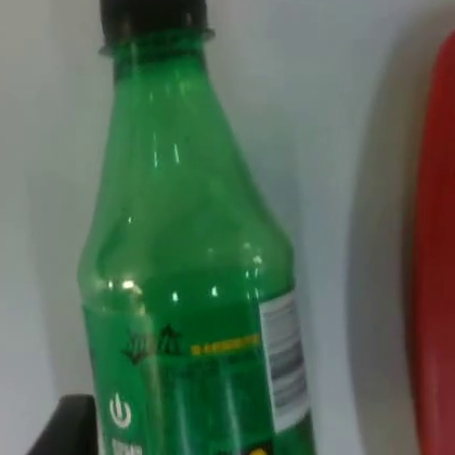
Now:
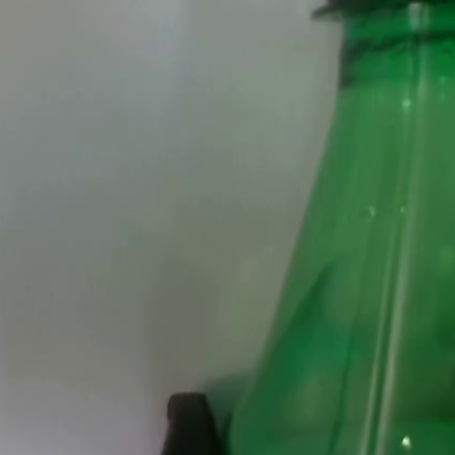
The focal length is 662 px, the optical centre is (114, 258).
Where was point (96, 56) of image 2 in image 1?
[30, 85]
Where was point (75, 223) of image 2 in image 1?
[25, 174]
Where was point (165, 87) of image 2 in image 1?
[68, 99]
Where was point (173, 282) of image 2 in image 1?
[82, 205]
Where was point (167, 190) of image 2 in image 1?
[74, 153]
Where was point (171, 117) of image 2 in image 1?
[73, 114]
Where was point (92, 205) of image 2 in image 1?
[34, 163]
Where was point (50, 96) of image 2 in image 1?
[7, 107]
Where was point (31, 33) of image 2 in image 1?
out of view
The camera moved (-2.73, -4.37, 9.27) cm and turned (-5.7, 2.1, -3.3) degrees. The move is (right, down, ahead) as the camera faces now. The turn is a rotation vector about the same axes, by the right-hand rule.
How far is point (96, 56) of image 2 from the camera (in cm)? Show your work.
Same point in image 1: (30, 85)
Lens distortion: small
Corrected for the turn = (30, 85) rotated by (5.7, -2.1, 3.3) degrees = (15, 6)
Disparity in x = 15 - 96 = -81 px
Pixels from centre = 15 - 114 = -99 px
Depth = (focal length · move right - pixels from centre · move ahead) / disparity = (662 · (-2.73) - (-99) · 9.27) / (-81) = (-1807.26 - (-917.73)) / (-81) = -889.53 / (-81) = 11.0 cm
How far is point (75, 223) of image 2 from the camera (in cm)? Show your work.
Same point in image 1: (25, 174)
Lens distortion: small
Corrected for the turn = (25, 174) rotated by (5.7, -2.1, 3.3) degrees = (5, 100)
Disparity in y = 100 - 223 = -123 px
Pixels from centre = 100 - 258 = -158 px
Depth = (focal length · move down - pixels from centre · move ahead) / disparity = (662 · (-4.37) - (-158) · 9.27) / (-123) = (-2892.94 - (-1464.66)) / (-123) = -1428.28 / (-123) = 11.6 cm
